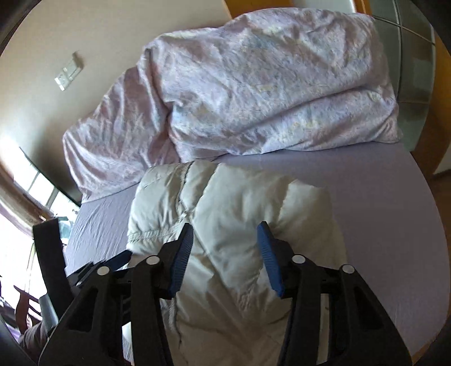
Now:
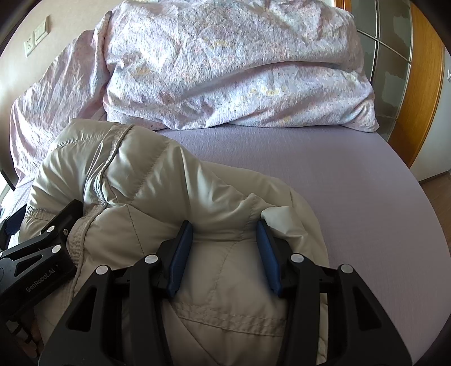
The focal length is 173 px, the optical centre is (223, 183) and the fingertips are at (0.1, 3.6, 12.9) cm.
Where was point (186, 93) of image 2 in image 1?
[243, 128]
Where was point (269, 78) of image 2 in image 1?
[307, 112]
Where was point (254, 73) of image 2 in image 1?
[295, 108]
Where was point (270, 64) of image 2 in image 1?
[307, 101]
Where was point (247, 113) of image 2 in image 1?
[293, 144]
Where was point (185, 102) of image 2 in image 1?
[243, 135]
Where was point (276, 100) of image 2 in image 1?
[314, 133]
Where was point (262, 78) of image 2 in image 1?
[301, 112]
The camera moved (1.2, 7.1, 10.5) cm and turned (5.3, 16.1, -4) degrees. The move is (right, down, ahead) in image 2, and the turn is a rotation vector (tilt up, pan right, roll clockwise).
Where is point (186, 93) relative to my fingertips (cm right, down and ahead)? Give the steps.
In image 1: (243, 128)
Lens distortion: too large to triangulate
Depth ~ 26.2 cm
Right of the camera ~ -6.3 cm
Down from the camera ~ -15.5 cm
Offset = (right, down, depth) - fingertips = (-6.3, -15.5, 26.2) - (0.1, 3.6, 12.9) = (-6.4, -19.1, 13.3) cm
Would the fingertips close on that exact spot? no
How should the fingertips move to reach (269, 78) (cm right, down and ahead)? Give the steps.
In image 1: (307, 112)
Lens distortion: too large to triangulate
Depth ~ 24.3 cm
Right of the camera ~ 7.8 cm
Down from the camera ~ -17.6 cm
Offset = (right, down, depth) - fingertips = (7.8, -17.6, 24.3) - (0.1, 3.6, 12.9) = (7.7, -21.2, 11.4) cm
Would the fingertips close on that exact spot? no
